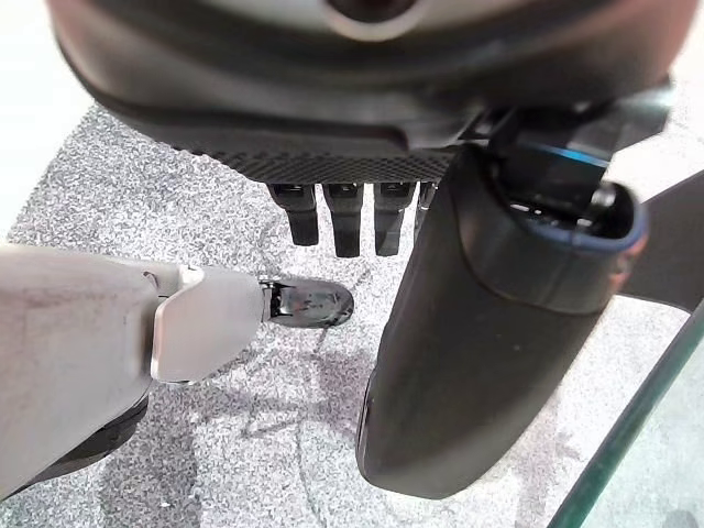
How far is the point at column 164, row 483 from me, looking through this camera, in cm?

around 43.9 cm

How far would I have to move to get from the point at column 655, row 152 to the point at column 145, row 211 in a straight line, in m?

around 0.914 m

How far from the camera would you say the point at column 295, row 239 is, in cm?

around 19.0 cm

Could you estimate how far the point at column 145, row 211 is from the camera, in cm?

around 47.5 cm

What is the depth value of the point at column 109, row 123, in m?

around 0.483 m

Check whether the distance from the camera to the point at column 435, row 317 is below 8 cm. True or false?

true

